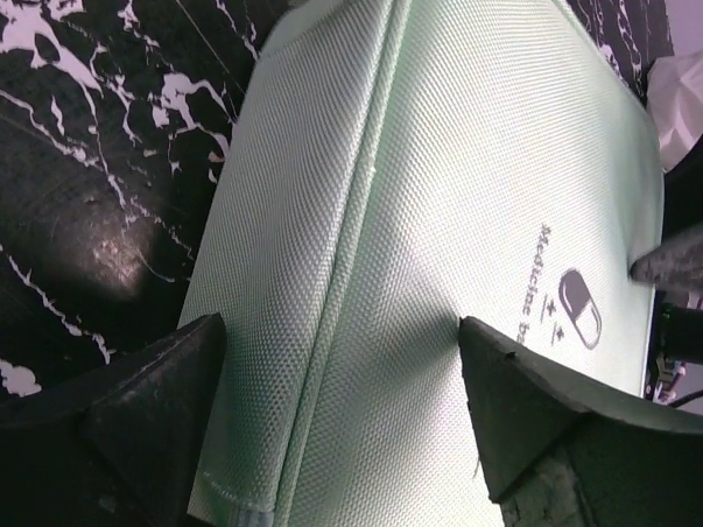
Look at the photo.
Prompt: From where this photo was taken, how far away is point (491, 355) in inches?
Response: Maybe 4.6 in.

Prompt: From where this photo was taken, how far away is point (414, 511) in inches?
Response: Maybe 5.7 in.

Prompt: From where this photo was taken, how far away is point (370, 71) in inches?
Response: Maybe 5.4 in.

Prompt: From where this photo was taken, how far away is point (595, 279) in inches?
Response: Maybe 8.1 in.

